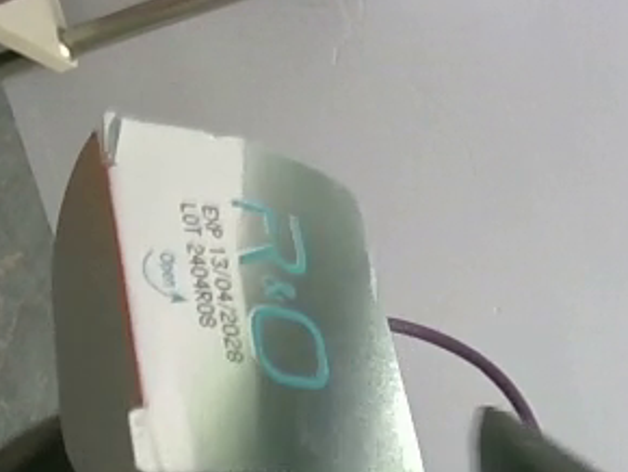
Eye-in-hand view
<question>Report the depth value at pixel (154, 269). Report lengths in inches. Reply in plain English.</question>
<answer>Pixel (154, 269) sits about 3.7 inches away.</answer>
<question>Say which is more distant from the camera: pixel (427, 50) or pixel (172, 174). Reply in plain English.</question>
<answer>My answer is pixel (427, 50).</answer>
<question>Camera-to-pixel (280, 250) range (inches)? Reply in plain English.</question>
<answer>That's 4.3 inches.</answer>
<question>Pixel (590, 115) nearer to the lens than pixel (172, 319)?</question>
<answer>No.</answer>
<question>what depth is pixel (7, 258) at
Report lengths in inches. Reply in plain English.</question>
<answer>25.8 inches or so.</answer>
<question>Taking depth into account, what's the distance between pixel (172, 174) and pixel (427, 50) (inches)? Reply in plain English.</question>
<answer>approx 27.6 inches</answer>
